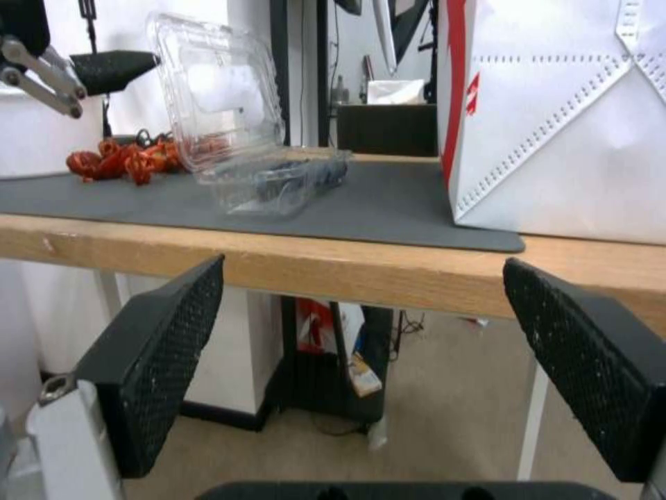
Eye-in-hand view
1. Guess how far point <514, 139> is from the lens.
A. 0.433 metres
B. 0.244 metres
B
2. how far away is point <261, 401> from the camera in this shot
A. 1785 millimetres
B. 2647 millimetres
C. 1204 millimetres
C
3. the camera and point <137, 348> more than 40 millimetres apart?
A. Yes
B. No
A
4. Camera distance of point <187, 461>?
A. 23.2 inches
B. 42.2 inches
B
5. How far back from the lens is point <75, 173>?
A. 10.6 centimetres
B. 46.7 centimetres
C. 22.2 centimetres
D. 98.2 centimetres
B
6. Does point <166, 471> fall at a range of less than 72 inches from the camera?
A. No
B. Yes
B
